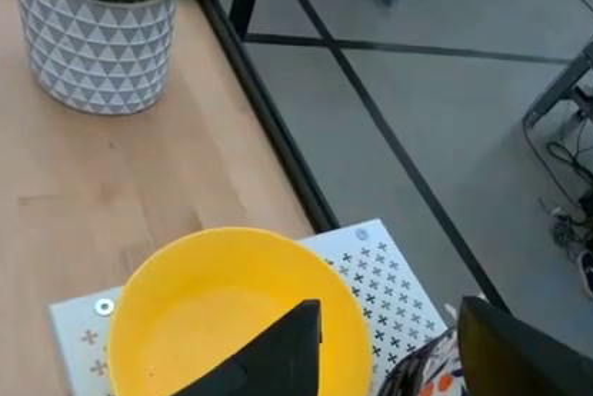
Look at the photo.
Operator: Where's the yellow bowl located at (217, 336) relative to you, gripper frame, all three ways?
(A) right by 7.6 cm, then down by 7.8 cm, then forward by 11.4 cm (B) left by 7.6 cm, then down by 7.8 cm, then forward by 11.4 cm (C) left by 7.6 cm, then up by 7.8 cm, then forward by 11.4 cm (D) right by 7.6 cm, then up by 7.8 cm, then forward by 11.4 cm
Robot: B
